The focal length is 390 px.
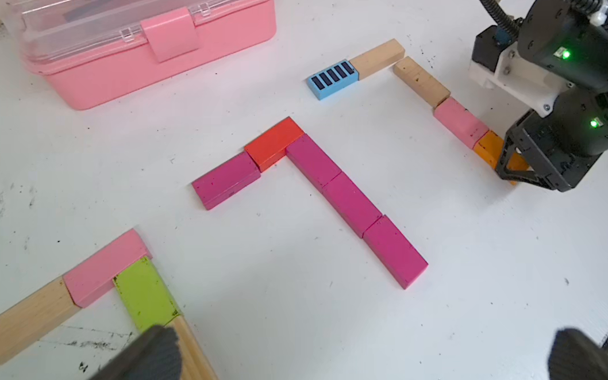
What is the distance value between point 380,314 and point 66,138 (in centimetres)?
36.3

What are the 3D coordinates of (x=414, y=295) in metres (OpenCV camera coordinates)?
(0.101, 0.086, 0.349)

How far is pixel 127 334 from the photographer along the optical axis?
35.8 centimetres

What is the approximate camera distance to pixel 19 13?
0.368 meters

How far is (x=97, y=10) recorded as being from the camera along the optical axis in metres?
0.384

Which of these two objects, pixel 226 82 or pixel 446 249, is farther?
pixel 226 82

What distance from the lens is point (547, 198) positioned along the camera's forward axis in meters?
0.376

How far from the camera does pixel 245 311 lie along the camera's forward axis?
356 millimetres

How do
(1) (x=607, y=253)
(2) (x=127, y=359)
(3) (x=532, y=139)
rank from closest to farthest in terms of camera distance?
(2) (x=127, y=359)
(3) (x=532, y=139)
(1) (x=607, y=253)

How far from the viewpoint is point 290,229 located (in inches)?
15.16

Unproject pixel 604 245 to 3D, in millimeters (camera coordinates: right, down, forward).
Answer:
(300, 53, 351)

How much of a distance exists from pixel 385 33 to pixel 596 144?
0.308 metres

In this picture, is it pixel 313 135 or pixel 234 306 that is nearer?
pixel 234 306

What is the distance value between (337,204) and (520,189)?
19.8 cm

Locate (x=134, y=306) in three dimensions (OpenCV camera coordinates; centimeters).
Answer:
(-13.1, 8.3, 35.4)

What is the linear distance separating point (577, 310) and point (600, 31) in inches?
9.78

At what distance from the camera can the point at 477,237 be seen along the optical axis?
366 millimetres

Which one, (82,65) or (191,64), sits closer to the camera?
(82,65)

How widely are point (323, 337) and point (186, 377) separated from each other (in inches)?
4.13

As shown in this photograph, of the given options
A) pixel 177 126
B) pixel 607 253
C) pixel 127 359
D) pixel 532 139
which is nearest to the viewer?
pixel 127 359

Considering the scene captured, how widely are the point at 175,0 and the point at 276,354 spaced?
1.097ft

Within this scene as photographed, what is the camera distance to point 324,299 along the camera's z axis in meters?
0.355

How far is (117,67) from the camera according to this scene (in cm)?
43.1
